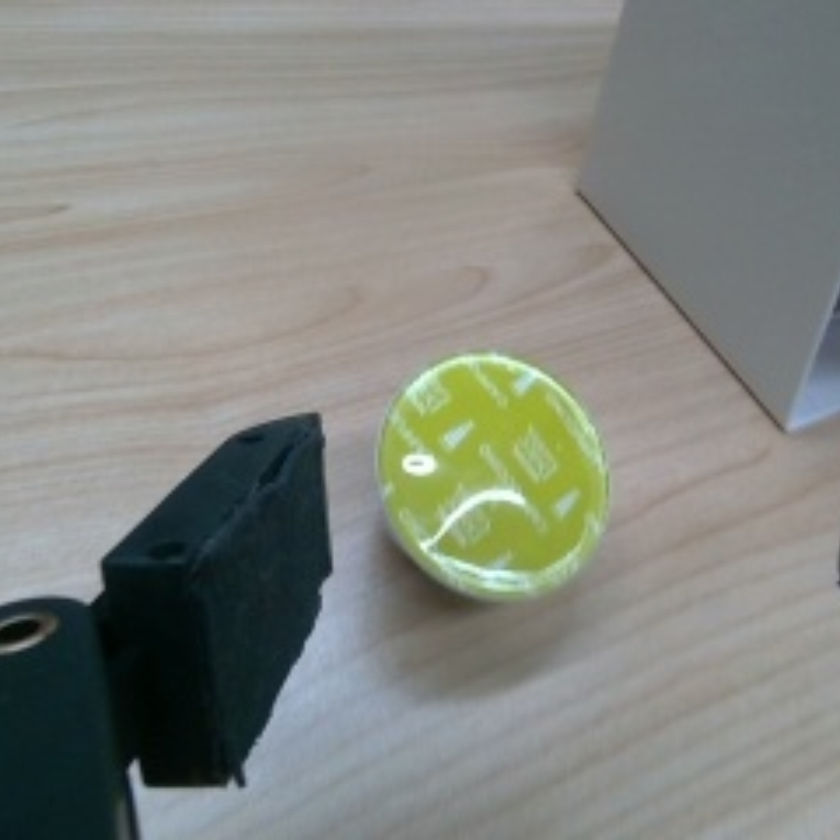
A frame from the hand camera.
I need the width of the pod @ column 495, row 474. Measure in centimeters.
About 4.8cm
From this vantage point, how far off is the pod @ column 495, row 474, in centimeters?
About 15.3cm
